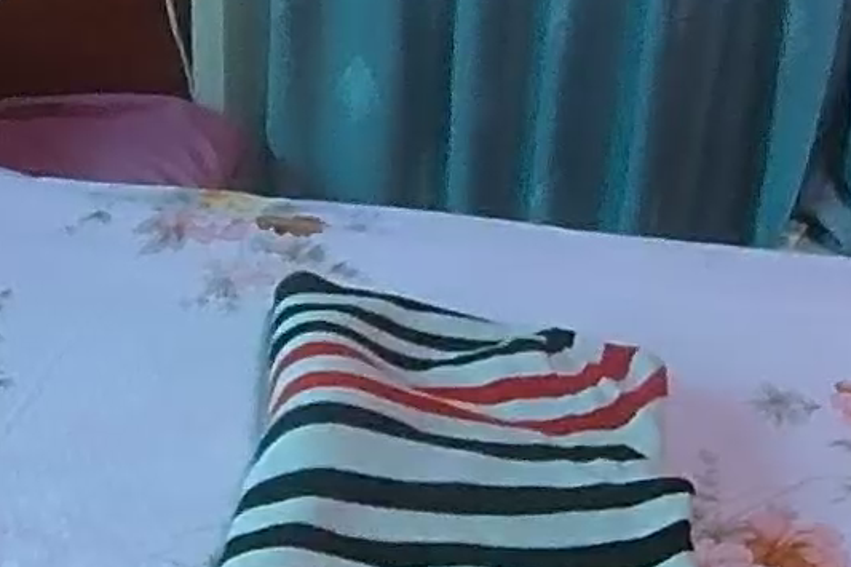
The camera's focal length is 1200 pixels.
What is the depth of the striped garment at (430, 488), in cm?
60.0
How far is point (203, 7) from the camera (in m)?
1.886
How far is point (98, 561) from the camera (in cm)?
57.9
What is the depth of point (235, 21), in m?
1.902
